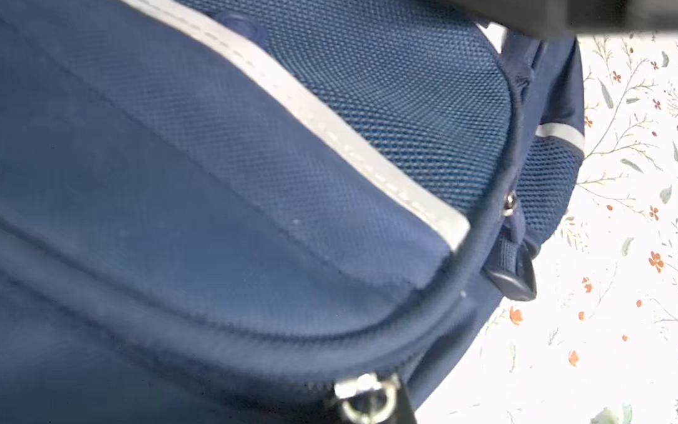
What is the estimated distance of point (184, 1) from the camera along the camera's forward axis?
103 millimetres

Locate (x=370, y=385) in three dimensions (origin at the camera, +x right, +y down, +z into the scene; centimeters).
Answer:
(0.7, 3.2, 8.9)

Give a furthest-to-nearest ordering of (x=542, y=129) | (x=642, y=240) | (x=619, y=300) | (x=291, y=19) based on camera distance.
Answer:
(x=642, y=240)
(x=619, y=300)
(x=542, y=129)
(x=291, y=19)

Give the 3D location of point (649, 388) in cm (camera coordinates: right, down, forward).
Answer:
(24.7, 12.9, 33.3)

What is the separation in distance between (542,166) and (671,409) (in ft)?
0.933

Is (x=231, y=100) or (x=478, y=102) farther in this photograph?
(x=478, y=102)

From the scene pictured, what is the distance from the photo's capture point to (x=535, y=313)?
309 mm

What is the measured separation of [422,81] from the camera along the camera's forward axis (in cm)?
12.3

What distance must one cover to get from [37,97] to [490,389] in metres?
0.284

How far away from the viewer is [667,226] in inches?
15.36

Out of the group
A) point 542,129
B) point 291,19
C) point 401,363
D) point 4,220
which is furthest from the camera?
point 542,129

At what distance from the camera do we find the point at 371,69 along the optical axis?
0.119m

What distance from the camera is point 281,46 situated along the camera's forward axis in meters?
0.112

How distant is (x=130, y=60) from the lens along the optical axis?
8.7 cm

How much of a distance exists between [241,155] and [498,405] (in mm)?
263

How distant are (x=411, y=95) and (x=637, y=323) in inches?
13.47

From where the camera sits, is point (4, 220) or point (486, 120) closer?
point (4, 220)

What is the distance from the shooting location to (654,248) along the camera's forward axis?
0.376 m

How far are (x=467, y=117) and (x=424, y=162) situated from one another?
26mm

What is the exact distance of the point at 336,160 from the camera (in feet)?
0.309

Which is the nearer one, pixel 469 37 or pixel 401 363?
pixel 401 363

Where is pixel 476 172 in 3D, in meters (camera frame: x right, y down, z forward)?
(0.038, -0.011, 0.114)
